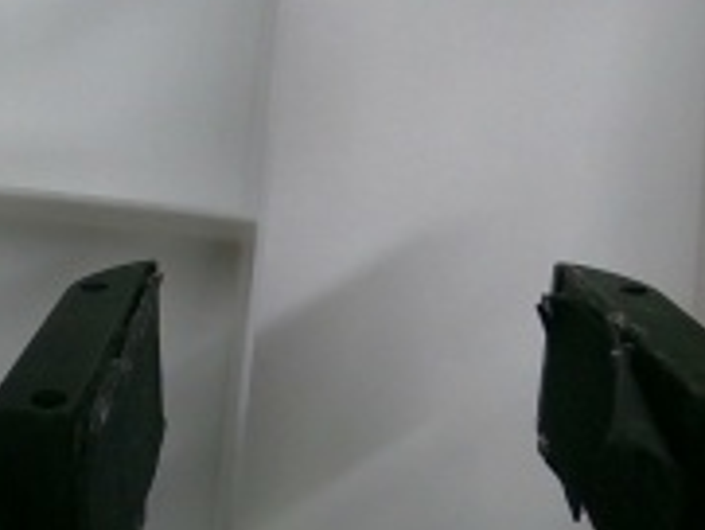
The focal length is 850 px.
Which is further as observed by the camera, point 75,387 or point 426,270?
point 426,270

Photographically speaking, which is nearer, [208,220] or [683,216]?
[208,220]

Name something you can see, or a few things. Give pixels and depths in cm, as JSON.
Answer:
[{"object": "white tray", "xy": [512, 56], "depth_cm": 14.7}]

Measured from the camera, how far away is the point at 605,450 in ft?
0.276

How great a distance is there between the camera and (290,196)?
0.457 feet

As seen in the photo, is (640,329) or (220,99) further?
(220,99)

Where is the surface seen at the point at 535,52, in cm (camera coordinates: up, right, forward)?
(3.6, 3.1, 14.8)

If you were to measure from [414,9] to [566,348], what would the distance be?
7.2 centimetres

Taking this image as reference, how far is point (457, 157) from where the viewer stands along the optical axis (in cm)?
14.5

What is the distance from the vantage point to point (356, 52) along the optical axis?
14.2cm

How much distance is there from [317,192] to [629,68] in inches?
2.31

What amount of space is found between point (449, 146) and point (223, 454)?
0.207 feet

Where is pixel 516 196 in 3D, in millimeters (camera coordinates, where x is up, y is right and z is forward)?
(11, 27, 146)

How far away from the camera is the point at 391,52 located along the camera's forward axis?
0.470ft

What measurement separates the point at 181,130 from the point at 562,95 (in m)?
0.065

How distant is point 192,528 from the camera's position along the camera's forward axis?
134 mm

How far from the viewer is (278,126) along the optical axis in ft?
0.456

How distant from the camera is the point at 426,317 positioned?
0.142m
